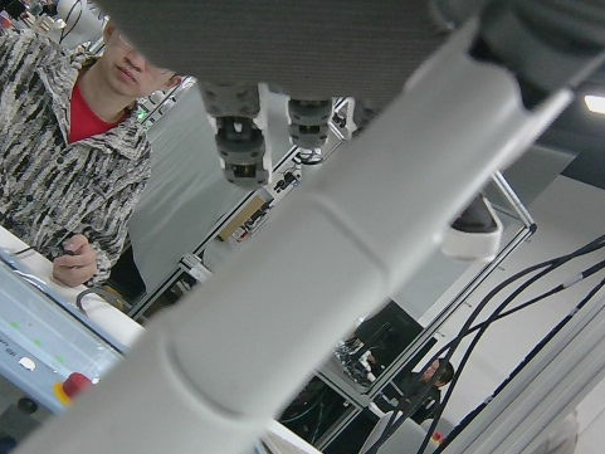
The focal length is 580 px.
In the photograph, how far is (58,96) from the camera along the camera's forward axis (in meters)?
1.22

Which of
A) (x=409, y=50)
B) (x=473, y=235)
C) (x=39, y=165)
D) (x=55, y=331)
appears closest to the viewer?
(x=409, y=50)

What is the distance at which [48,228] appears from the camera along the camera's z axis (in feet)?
4.06

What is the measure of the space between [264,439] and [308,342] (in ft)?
3.59

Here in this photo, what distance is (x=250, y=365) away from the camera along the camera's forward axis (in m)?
0.07

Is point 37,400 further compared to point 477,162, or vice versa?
point 37,400

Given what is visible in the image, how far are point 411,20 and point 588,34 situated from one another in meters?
0.03

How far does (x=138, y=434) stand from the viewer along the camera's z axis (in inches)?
2.78

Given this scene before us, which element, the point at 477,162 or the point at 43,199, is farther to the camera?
the point at 43,199

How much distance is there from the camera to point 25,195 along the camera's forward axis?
3.976ft

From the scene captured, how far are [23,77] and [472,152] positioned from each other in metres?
1.29

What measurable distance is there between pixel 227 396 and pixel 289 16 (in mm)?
59

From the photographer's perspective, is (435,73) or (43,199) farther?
(43,199)

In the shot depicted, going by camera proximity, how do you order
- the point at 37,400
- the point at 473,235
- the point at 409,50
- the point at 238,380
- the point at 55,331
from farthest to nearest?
the point at 55,331
the point at 37,400
the point at 473,235
the point at 409,50
the point at 238,380

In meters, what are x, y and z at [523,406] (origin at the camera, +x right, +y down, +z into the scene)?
(0.214, 0.174, 0.555)

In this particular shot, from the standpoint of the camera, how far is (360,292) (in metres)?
0.08

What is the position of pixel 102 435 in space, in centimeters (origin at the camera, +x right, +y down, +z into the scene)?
(-2.4, 2.6, 7.1)

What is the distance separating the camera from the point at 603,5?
0.232 feet

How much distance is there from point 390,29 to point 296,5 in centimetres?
1.6

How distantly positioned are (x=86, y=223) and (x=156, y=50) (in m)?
1.26

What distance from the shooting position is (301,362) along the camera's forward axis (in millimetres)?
75

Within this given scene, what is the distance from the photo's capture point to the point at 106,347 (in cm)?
71.1

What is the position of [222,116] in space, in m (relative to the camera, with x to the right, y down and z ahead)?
(-0.022, -0.030, 0.161)
